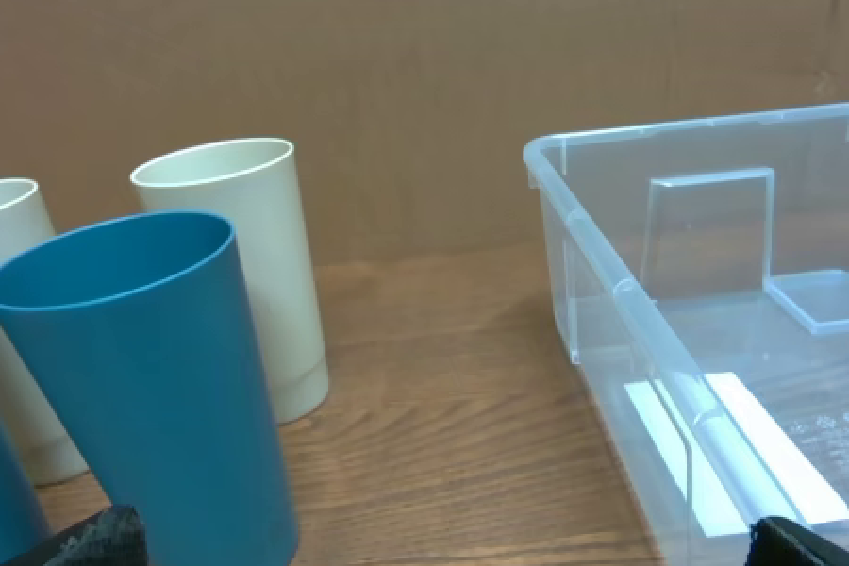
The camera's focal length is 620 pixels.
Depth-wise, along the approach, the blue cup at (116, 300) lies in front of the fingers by 11 centimeters.
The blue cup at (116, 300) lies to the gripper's left.
